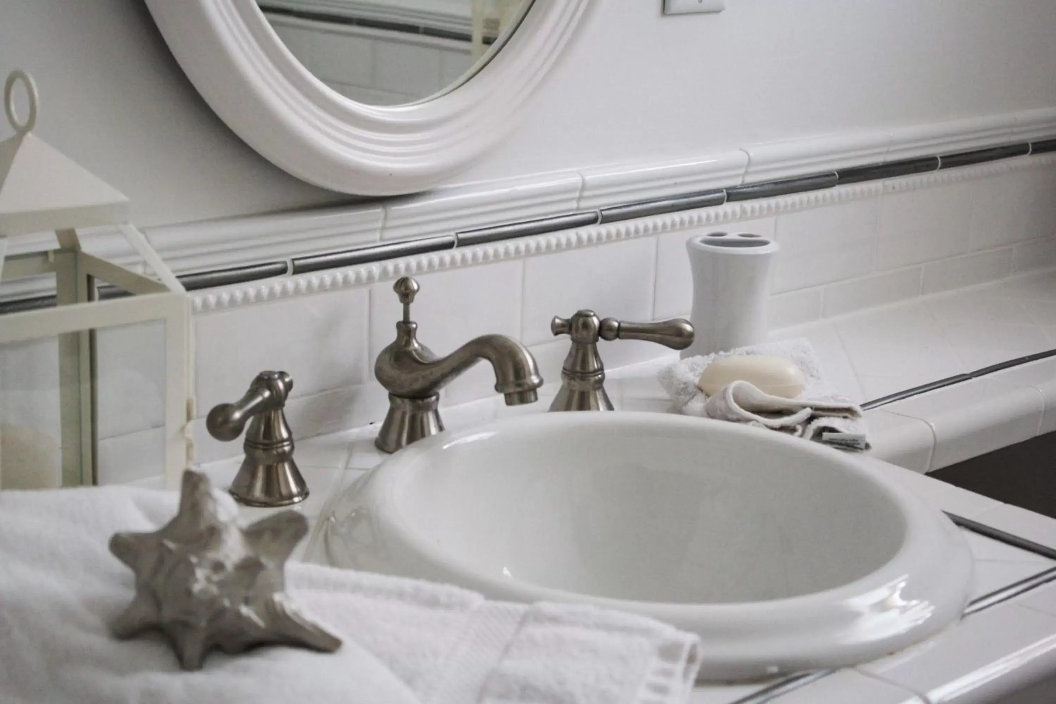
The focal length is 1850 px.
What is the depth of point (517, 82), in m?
1.33
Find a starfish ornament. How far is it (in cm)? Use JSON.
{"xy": [215, 579], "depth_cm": 87.8}
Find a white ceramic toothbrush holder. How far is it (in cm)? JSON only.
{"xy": [729, 290], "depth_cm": 142.2}
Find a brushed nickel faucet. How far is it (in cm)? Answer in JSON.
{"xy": [435, 371], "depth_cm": 124.8}
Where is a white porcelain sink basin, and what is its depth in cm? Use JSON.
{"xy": [668, 534], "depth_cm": 124.7}
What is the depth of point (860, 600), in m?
1.04
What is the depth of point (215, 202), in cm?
122.5
